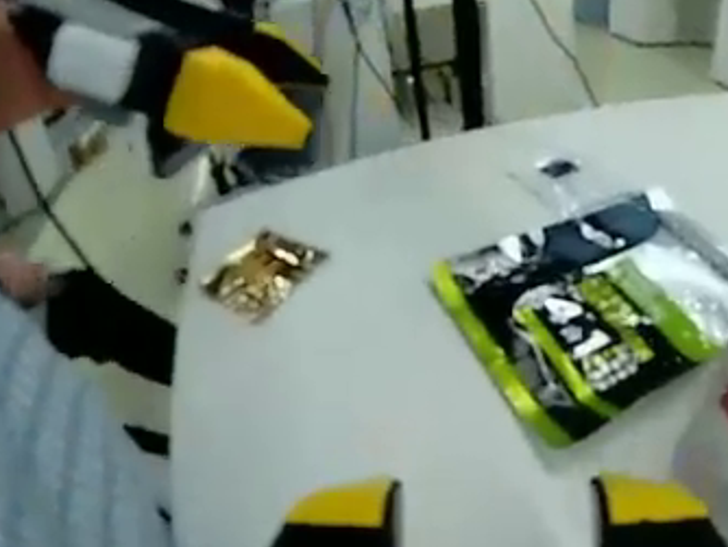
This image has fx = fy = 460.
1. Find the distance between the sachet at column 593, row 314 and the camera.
19 centimetres
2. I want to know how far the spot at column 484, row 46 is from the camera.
162 centimetres
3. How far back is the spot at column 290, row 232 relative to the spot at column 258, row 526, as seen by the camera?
14 centimetres
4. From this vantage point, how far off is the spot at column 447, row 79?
200 centimetres
